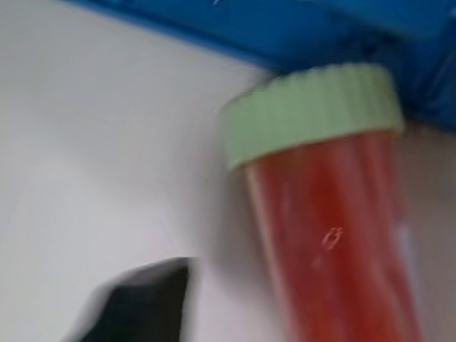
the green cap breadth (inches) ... 0.5
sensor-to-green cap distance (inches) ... 4.1
